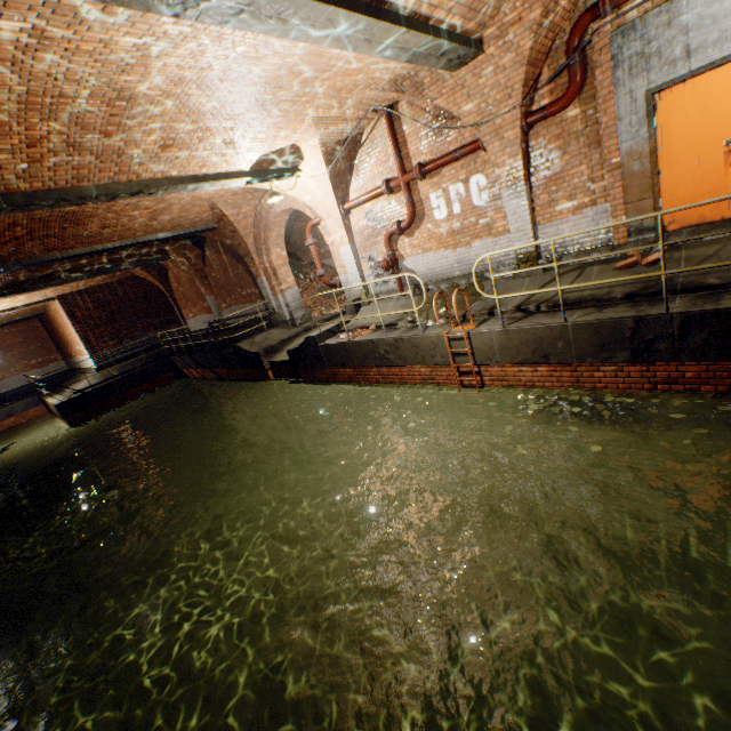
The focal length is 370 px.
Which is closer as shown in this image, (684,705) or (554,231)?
(684,705)

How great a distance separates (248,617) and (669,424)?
9.61 meters

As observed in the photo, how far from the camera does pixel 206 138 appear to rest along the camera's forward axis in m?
6.58

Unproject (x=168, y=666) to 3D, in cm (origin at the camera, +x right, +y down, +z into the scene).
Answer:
(-454, 694, 843)

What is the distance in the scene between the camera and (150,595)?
10.8 metres

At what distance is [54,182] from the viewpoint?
5.80 meters

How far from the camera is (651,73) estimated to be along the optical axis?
5.53 m

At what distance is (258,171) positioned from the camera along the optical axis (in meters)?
8.55

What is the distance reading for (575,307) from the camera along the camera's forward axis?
627cm

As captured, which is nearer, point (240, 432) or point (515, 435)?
point (515, 435)

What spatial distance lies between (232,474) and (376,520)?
8147 millimetres

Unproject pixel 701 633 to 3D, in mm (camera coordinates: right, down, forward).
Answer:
(5062, 4030, 5500)

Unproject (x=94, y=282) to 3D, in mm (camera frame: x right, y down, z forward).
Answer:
(-13406, -4092, 18062)

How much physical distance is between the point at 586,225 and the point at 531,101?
2475 mm

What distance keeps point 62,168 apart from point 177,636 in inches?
411

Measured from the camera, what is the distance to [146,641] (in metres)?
9.26

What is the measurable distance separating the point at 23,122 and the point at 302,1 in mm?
3871

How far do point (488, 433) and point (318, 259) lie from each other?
769cm

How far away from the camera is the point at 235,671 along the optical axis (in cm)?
772

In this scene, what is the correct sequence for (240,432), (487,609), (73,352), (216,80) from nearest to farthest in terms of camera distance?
(216,80), (487,609), (240,432), (73,352)

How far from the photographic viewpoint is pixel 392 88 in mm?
6742

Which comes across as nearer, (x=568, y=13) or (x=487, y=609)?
(x=568, y=13)

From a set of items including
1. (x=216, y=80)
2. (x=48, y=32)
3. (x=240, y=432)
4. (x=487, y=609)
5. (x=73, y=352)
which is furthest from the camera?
(x=73, y=352)
